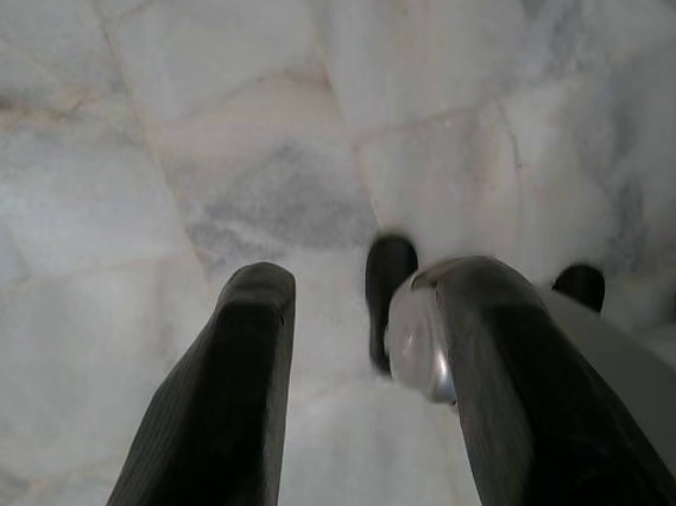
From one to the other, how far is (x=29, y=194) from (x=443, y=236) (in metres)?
0.566

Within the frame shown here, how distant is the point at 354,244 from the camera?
25.32 inches

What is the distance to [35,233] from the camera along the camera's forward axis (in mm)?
660

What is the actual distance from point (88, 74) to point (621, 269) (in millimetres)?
745

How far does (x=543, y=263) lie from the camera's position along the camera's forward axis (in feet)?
2.082

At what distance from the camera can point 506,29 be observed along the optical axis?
59.8 cm

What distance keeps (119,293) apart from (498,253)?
52.4cm

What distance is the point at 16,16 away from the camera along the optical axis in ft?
2.019

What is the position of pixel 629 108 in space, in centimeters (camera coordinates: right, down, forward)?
(36.7, -18.2, 60.2)

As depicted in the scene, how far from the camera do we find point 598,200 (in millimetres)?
619

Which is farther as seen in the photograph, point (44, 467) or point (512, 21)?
point (44, 467)

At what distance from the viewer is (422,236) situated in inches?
25.11

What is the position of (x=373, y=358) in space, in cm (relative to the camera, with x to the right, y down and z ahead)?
(4.8, 14.0, 64.3)

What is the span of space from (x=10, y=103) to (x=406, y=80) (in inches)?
20.68

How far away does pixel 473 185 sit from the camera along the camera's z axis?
0.625 metres

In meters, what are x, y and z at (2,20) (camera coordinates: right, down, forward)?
(-0.434, -0.301, 0.617)

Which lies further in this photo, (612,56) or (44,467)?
(44,467)

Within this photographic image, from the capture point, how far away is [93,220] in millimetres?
653

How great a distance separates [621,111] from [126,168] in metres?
0.645

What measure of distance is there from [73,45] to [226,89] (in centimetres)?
20.7
